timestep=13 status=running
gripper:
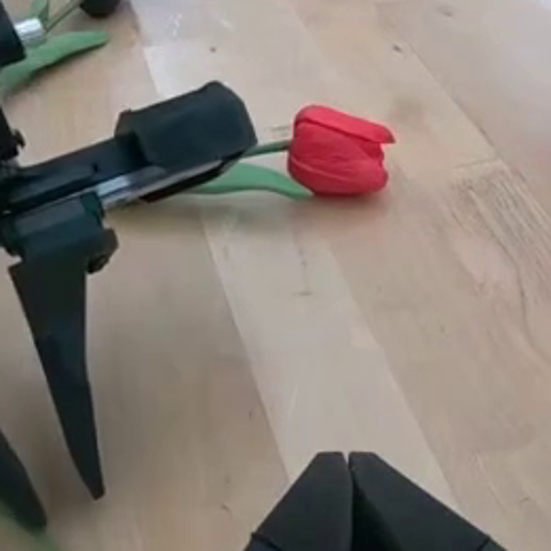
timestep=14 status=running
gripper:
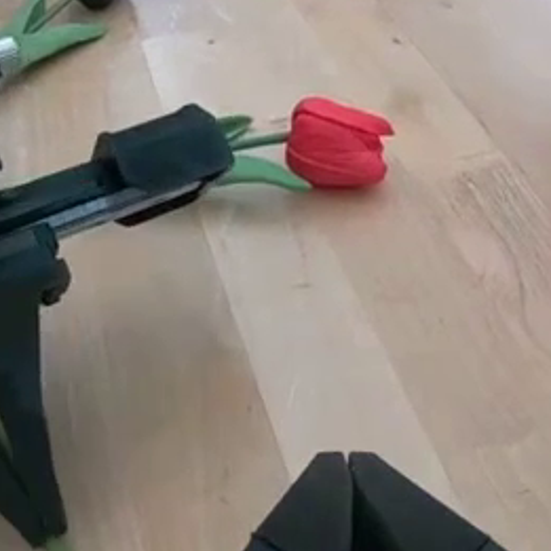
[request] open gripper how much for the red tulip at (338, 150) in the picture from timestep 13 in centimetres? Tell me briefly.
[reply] 3.9 centimetres, roughly.
